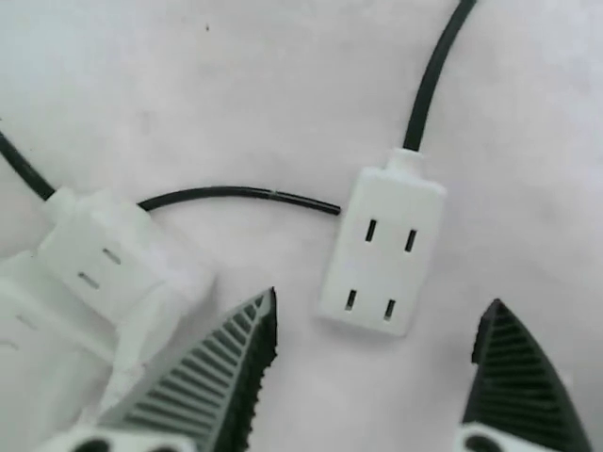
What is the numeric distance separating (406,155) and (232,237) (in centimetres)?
6.6

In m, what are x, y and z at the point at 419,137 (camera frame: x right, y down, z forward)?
(0.038, -0.029, 0.137)

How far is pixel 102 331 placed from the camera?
146 mm

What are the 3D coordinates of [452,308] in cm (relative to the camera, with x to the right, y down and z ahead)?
(5.4, 2.9, 15.2)

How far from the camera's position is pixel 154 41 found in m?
0.139

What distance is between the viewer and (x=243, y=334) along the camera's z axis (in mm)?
106

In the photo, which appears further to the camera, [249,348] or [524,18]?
[524,18]

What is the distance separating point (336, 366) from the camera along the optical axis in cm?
16.0

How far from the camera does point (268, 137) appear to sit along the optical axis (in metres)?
0.143

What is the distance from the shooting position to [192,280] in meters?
0.151

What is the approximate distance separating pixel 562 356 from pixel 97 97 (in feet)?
0.608

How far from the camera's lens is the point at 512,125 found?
0.446 ft

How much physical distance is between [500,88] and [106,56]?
0.418ft

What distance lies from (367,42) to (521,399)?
0.107 meters

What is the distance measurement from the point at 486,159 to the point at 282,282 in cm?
8.1

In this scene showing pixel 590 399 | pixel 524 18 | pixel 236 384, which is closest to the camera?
pixel 236 384

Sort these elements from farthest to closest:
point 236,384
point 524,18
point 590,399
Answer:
1. point 590,399
2. point 524,18
3. point 236,384

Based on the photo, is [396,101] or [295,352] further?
[295,352]

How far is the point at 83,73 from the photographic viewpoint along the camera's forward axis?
0.143 metres

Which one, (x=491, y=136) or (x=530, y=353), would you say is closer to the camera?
(x=530, y=353)

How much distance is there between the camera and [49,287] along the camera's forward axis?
0.139 m

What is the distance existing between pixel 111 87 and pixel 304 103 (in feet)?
0.213

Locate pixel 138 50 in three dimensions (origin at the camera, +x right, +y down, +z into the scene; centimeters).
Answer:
(-5.3, -5.8, 14.0)
